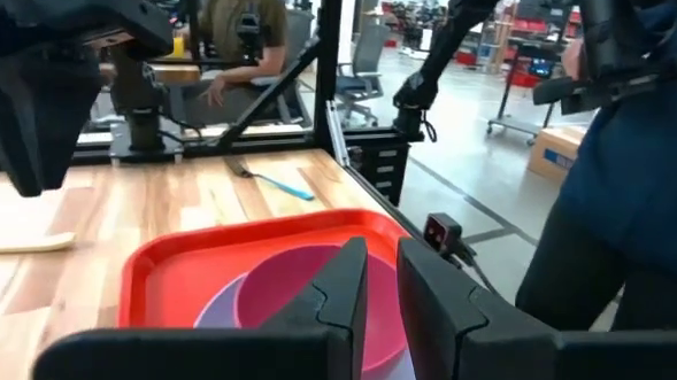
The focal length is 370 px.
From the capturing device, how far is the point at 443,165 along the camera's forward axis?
3064mm

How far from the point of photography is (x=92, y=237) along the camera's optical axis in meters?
0.505

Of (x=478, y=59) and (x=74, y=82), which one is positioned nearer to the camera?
(x=74, y=82)

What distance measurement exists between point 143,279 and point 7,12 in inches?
11.84

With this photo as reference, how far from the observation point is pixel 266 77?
71.88 inches

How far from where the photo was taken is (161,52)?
238mm

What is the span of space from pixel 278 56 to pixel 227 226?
147.1cm

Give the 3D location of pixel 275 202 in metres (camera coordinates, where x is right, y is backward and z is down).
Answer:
(-0.105, -0.626, 0.021)

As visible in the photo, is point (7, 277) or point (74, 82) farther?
point (7, 277)

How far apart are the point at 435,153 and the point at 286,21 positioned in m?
1.910

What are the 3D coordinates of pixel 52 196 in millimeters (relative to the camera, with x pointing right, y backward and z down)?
(-444, -588, 11)

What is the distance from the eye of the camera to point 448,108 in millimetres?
4774

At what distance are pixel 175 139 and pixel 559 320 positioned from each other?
0.814 metres

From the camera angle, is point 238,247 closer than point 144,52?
No

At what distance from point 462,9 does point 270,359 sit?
0.826 m

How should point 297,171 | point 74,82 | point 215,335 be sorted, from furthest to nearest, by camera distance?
1. point 297,171
2. point 74,82
3. point 215,335

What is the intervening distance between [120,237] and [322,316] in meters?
0.536

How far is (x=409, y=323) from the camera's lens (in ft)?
0.296

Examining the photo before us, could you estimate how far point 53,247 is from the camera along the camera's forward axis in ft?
1.540

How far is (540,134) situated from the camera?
2.916 meters

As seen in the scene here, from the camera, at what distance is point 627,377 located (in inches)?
1.37

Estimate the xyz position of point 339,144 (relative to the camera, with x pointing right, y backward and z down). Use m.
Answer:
(0.003, -0.808, -0.099)

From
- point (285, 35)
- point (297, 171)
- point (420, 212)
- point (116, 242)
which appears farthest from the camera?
point (420, 212)
